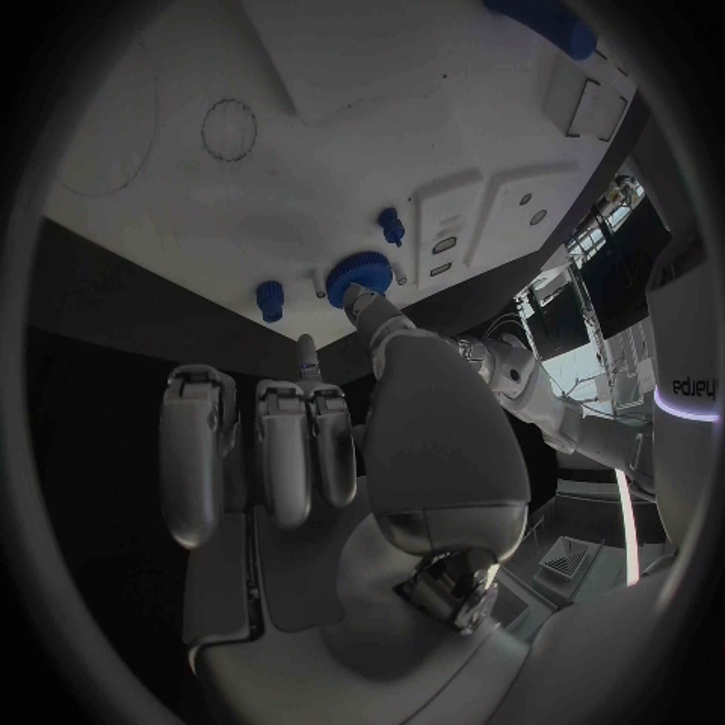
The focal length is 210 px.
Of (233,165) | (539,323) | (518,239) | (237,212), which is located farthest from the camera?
(539,323)

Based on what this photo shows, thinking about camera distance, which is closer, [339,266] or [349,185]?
[349,185]

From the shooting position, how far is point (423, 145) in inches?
3.28

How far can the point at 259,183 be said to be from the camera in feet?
0.253

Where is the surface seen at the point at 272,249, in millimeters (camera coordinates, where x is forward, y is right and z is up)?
(117, -56, 58)

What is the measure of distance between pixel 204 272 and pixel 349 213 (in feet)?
0.329

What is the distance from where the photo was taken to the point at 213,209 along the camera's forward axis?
0.076m

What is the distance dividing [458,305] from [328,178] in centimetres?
33.4

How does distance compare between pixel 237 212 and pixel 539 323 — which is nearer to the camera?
pixel 237 212

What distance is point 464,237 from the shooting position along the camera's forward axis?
159 mm

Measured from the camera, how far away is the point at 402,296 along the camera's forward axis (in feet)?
0.807

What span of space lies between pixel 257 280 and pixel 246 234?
39mm

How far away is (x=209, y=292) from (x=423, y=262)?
0.183 meters

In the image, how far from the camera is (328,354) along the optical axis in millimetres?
347

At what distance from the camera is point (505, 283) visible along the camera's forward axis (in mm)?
325

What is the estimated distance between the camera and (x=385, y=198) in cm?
11.3

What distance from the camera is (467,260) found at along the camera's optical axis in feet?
0.667

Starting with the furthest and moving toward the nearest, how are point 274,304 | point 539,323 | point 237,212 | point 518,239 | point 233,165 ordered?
point 539,323, point 518,239, point 274,304, point 237,212, point 233,165

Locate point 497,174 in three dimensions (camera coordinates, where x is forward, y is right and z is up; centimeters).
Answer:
(10.4, 10.3, 11.0)

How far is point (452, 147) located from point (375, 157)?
48 mm

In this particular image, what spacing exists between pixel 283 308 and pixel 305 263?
53 millimetres

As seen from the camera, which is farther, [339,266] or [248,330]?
[248,330]

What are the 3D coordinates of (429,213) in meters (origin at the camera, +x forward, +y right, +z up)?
(0.123, 0.050, 0.083)
